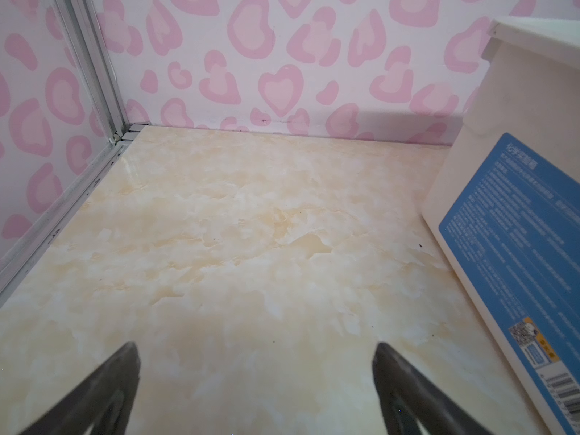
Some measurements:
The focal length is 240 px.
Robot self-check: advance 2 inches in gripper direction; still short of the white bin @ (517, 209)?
Yes.
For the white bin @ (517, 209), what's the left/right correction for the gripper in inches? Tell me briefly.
Just about 7.4 inches to the right.
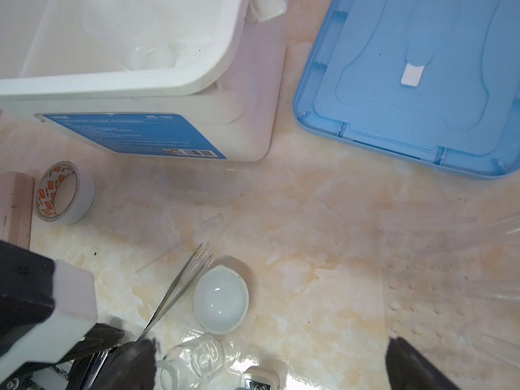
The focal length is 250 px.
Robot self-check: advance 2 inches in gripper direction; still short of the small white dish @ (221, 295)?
Yes.
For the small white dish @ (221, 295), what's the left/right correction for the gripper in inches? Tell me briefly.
Just about 2.1 inches to the left.
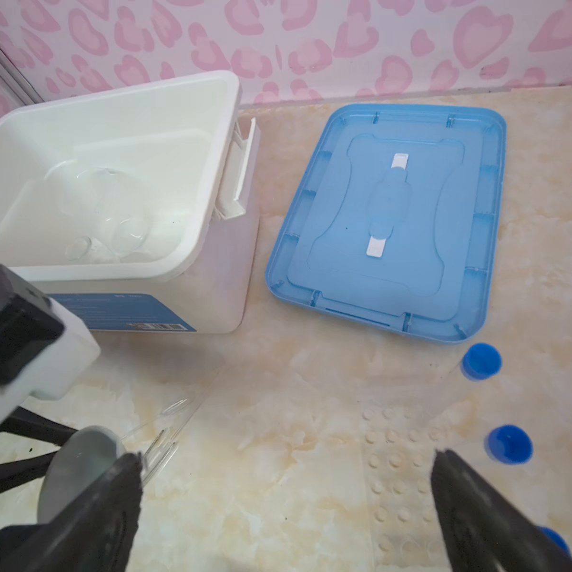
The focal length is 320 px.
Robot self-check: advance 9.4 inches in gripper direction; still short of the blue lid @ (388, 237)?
Yes.
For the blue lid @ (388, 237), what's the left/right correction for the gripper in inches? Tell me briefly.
Just about 5.1 inches to the right.
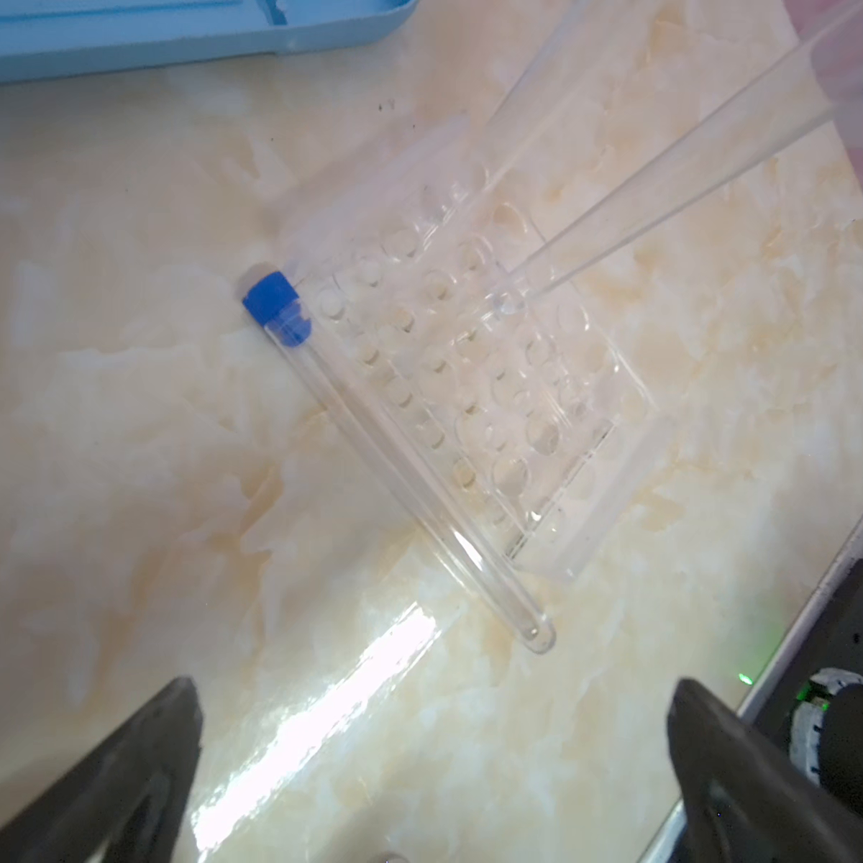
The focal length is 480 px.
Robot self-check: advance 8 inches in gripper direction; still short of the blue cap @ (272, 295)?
No.
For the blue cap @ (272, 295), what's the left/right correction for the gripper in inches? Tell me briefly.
Just about 1.9 inches to the left.
